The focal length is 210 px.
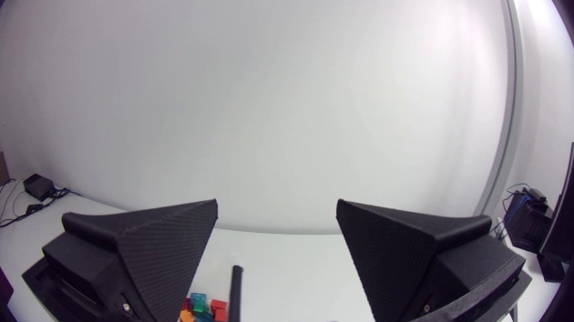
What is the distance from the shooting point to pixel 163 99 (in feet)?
1.50

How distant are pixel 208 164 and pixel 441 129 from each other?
740mm

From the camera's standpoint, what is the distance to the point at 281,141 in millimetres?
526

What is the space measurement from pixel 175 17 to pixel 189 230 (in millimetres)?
555

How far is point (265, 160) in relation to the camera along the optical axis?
542 mm

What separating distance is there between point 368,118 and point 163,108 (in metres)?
0.55

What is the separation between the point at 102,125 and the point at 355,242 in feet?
2.41

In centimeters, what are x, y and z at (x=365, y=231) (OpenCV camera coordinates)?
(3.3, 2.9, 7.8)

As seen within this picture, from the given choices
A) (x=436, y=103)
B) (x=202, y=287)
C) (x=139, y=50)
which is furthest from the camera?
(x=436, y=103)

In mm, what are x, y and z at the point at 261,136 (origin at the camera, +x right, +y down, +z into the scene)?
(-63, -61, 517)

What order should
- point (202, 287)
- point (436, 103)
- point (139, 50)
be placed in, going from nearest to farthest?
1. point (202, 287)
2. point (139, 50)
3. point (436, 103)

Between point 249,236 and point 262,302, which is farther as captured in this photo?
point 249,236

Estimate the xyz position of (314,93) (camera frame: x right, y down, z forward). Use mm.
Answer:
(69, -166, 486)

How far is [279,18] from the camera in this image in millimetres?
410

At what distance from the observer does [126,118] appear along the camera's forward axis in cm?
46.2

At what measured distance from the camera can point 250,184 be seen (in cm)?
56.4

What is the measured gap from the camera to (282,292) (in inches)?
16.14

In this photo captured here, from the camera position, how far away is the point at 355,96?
0.50m

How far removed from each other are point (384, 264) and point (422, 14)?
0.70m

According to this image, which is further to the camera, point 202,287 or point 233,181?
point 233,181

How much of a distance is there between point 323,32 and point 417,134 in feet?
1.34

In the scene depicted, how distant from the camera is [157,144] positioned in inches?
19.67

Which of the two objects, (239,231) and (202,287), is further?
(239,231)
